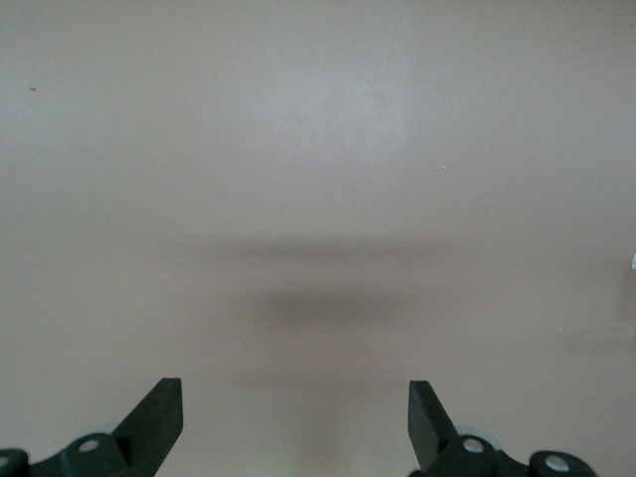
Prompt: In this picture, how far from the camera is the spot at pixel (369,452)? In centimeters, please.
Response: 63.6cm

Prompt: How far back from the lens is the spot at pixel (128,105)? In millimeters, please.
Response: 531mm

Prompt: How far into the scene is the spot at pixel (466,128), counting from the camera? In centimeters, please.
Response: 52.4cm

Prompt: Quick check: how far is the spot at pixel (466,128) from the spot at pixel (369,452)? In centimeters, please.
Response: 53.0cm

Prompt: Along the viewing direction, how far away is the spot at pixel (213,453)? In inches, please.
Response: 25.4in

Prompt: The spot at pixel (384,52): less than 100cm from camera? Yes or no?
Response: Yes

